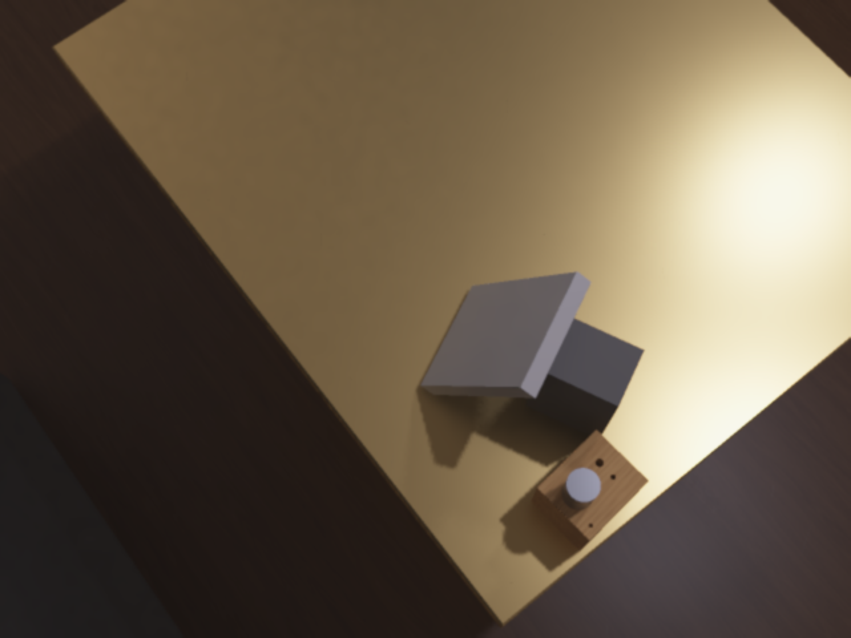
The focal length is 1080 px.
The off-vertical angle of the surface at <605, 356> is 90 deg.
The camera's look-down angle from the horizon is 70 deg.
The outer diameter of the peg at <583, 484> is 0.029 metres.
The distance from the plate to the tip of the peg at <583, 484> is 0.042 metres.
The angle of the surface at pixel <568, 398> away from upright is 0 deg.
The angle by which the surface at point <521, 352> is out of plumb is 34 deg.
